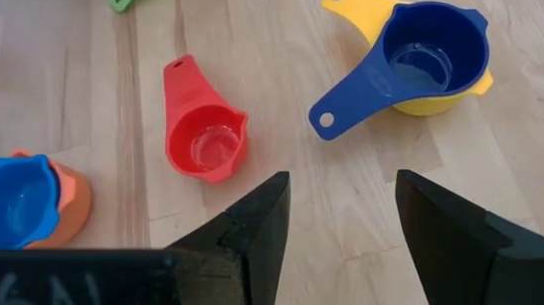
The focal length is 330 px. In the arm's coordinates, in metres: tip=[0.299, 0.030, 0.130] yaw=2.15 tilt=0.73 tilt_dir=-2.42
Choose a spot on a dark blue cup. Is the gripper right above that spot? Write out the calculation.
Dark blue cup: at (419, 57)
Where the gripper would land: (349, 220)
Gap right in the picture ≈ 0.062 m
Gap up in the picture ≈ 0.126 m
Picture right, in the arm's axes = (cos(yaw), sin(yaw)) = (cos(2.15), sin(2.15)) = (-0.547, 0.837)
Picture up, in the arm's axes = (-sin(yaw), cos(yaw)) = (-0.837, -0.547)
Move = gap right × picture right + gap up × picture up = 0.062 × (-0.547, 0.837) + 0.126 × (-0.837, -0.547) = (-0.139, -0.017) m
Target = tip + move = (0.299, 0.030) + (-0.139, -0.017) = (0.160, 0.013) m
Length of the move = √((-0.139)² + (-0.017)²) = 0.140 m
Lined up (within 0.02 m)? 0.140 ≥ 0.02, so no
